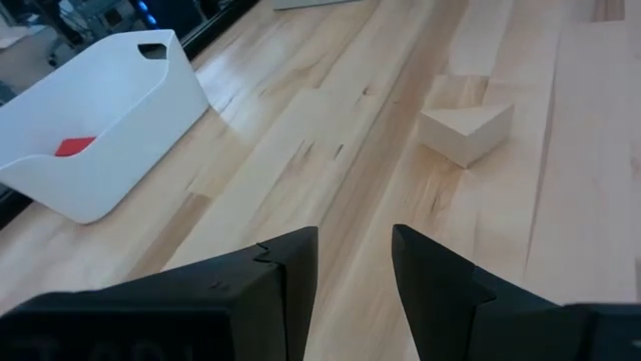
So how far away from us is the spot at 333,156 in this picture (inches)?
Answer: 10.3
How far is the spot at 245,53 from me, looking through this camera (inches)?
Answer: 17.4
Determine whether the spot at 438,207 is located at a distance greater than 5 inches from the camera. Yes or no?
Answer: yes
Camera-to-spot at 49,88 range (inches)?
Answer: 13.4
Estimate the camera's range to the spot at 533,239. Measure in inches.
Answer: 6.9
Is the spot at 602,262 nearer to the camera than the spot at 319,149, or the other way round?
Answer: spot at 602,262
